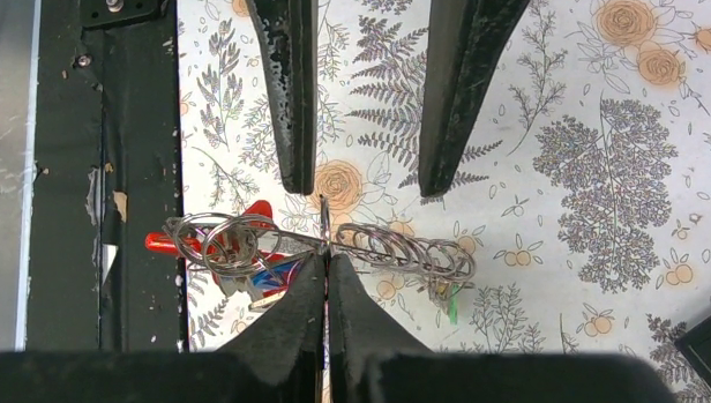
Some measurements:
please estimate depth for the spot at (113, 293)
[centimeters] Just the number.
Answer: 35.1
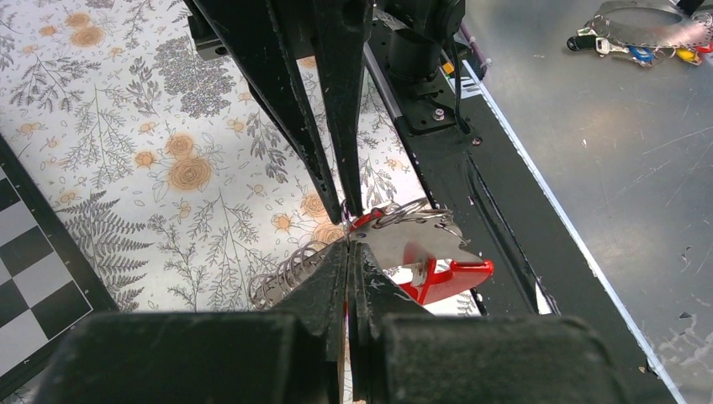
please estimate depth for the spot at (516, 306)
[centimeters] Just the number.
Answer: 33.2
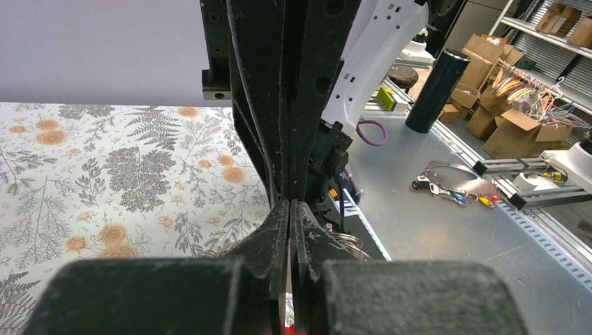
please estimate depth for the spot at (472, 62)
[centimeters] Just the number.
Answer: 320.3
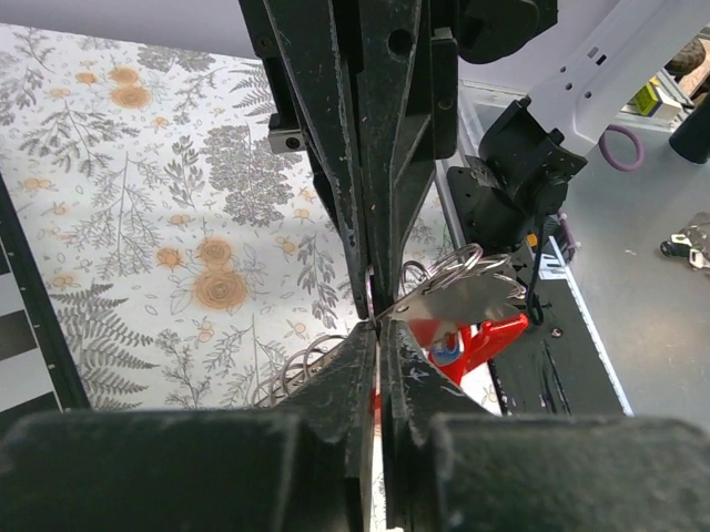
please estimate depth for the spot at (399, 149)
[centimeters] Just the number.
Answer: 16.4
